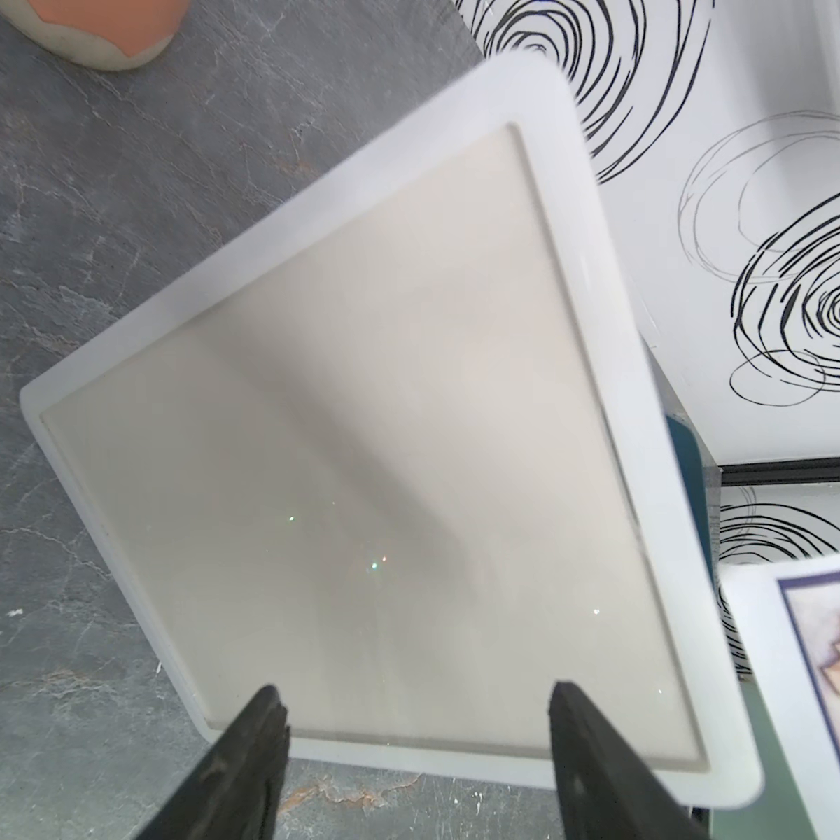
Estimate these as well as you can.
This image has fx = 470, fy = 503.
[request] If I'm the end effector, what's the offset to the orange mug at (101, 33) from my fingertips? In cm, please. Answer in a sentence.
[reply] The orange mug at (101, 33) is 13.3 cm left, 13.7 cm up and 18.4 cm forward.
